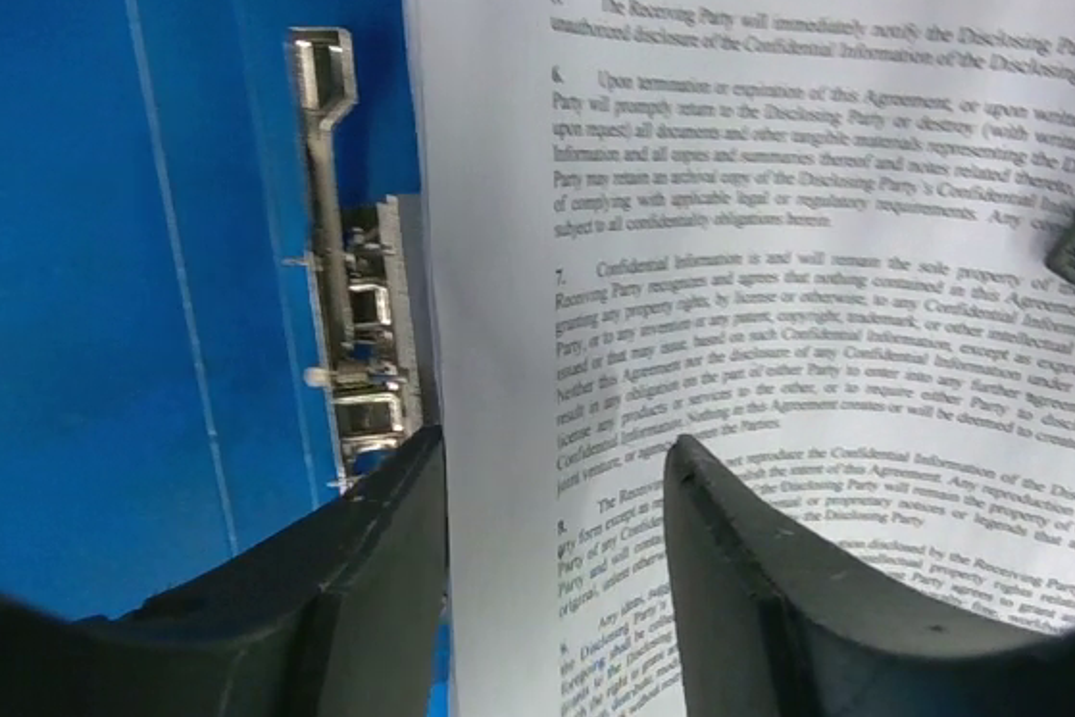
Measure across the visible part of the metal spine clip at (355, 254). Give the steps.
True size ≈ 1.8 cm
Opposite edges: (310, 260), (403, 249)
Apparent size = √((403 - 310)² + (260 - 249)²) = 94 px
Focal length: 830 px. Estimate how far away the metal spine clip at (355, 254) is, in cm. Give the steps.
Depth = focal length · true size / apparent size = 830 · 1.8 / 94 = 15.9 cm
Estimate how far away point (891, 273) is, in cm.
18.0
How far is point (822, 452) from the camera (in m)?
0.196
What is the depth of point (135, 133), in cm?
15.8
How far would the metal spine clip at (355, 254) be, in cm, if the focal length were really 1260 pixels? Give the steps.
Depth = focal length · true size / apparent size = 1260 · 1.8 / 94 = 24.1 cm
